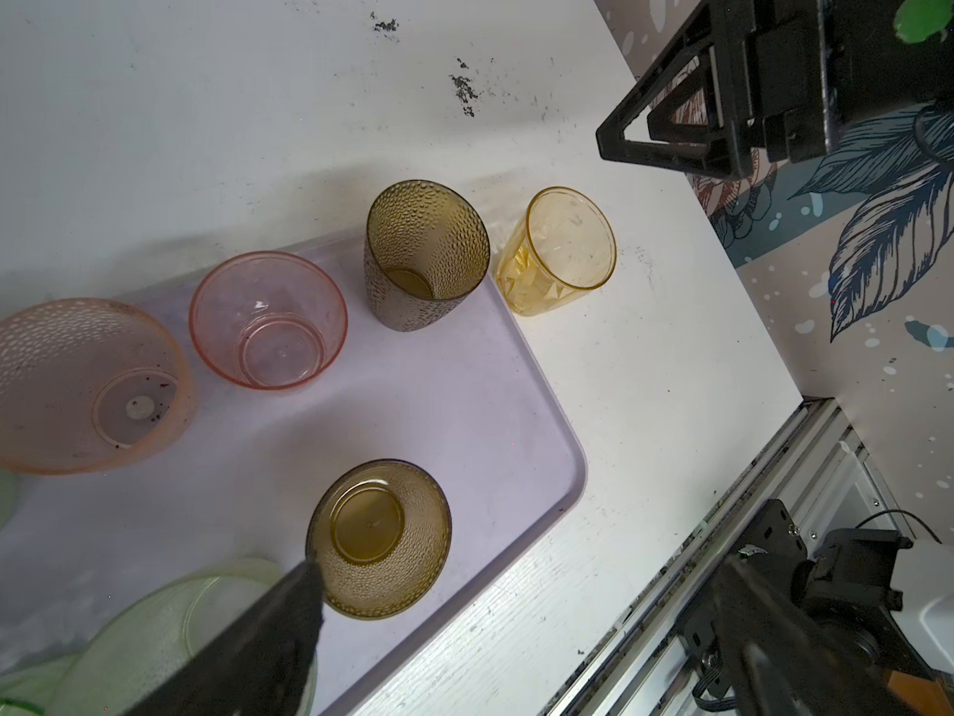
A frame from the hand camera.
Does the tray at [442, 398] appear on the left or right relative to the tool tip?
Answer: I'm going with left.
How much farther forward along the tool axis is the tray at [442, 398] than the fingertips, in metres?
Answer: 0.215 metres ahead.
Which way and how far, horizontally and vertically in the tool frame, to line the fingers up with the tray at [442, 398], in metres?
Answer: Move the gripper 0.058 metres left and 0.092 metres down.
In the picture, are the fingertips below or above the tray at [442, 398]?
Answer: The fingertips appear below the tray at [442, 398] in the picture.
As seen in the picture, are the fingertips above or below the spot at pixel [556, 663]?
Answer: In the picture, the fingertips are above the spot at pixel [556, 663].
